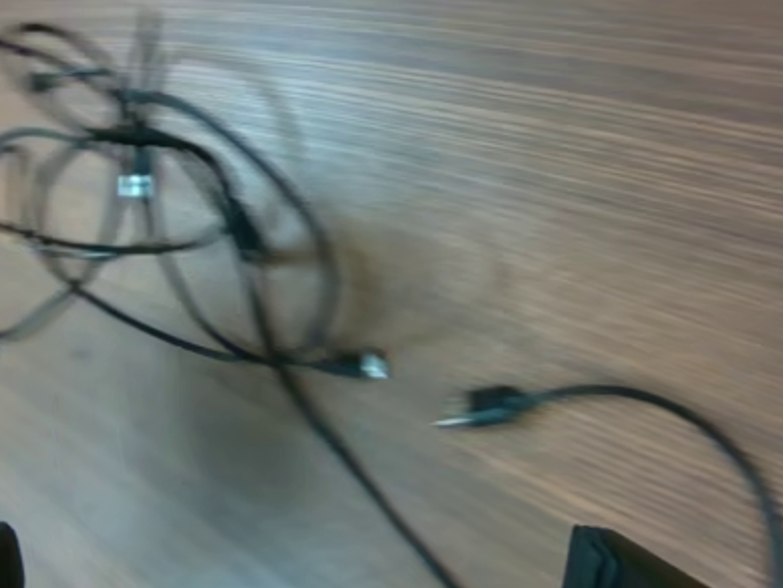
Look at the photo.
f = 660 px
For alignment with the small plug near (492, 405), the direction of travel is right.
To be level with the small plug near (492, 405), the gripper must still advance 14.4 cm.
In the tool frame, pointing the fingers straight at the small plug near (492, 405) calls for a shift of 7.2 cm right and 6.3 cm down.
